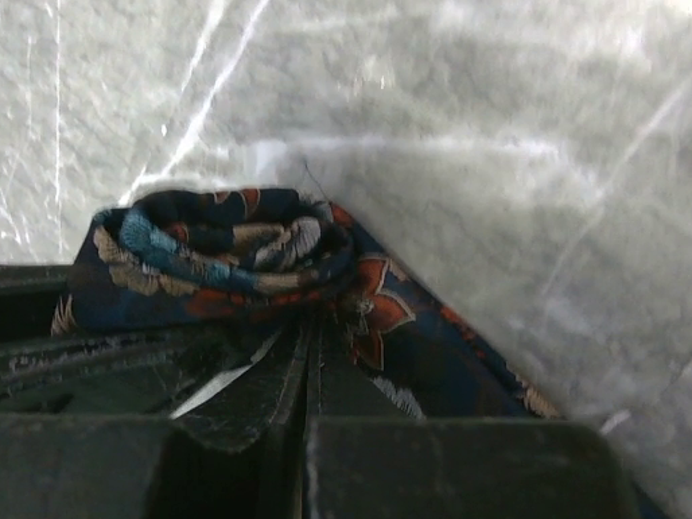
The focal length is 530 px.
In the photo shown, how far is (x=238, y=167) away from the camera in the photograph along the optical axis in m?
0.164

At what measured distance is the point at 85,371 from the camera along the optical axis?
9.5 centimetres

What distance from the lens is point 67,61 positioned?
201 mm

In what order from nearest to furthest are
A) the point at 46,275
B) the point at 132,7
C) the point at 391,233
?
1. the point at 46,275
2. the point at 391,233
3. the point at 132,7

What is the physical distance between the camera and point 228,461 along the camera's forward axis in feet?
0.140

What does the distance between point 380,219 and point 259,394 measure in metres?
0.065

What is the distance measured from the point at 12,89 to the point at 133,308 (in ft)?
0.637

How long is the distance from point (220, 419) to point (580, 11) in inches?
3.78

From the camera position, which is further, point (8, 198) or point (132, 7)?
point (8, 198)

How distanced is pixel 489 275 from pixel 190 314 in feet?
0.226

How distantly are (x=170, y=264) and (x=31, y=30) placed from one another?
174 mm

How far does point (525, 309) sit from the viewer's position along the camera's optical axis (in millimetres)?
123

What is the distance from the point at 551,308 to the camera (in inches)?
4.70

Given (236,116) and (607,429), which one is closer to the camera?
(607,429)

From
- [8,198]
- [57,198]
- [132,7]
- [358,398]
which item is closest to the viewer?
[358,398]

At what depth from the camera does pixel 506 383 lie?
12.7 centimetres

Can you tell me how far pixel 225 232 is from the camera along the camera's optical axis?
115 mm

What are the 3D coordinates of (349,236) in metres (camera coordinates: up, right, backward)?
(0.006, 0.001, -0.135)

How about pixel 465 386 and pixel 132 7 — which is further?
pixel 132 7

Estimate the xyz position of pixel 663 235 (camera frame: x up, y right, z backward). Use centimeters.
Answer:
(0.5, 6.1, -10.2)

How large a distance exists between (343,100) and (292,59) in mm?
19

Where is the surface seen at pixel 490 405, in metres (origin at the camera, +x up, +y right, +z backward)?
(-0.034, 0.034, -0.125)

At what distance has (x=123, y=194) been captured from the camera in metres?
0.206
